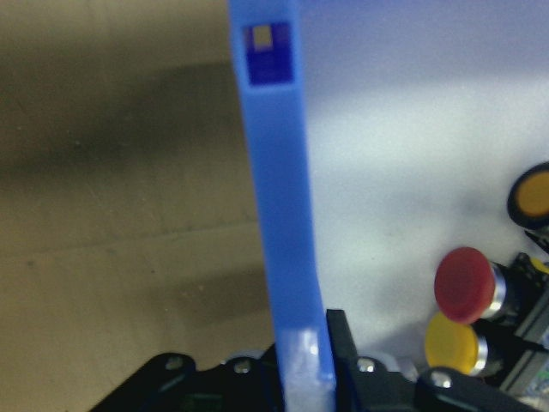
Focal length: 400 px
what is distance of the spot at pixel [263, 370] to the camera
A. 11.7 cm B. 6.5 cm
A

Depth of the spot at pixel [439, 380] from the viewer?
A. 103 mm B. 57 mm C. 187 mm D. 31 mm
A

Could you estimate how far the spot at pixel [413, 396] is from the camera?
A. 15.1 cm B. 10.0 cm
B

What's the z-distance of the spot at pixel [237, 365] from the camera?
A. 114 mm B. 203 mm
A

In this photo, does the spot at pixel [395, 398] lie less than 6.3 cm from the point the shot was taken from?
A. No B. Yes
A

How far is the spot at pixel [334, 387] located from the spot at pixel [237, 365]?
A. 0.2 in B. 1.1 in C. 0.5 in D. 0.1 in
B

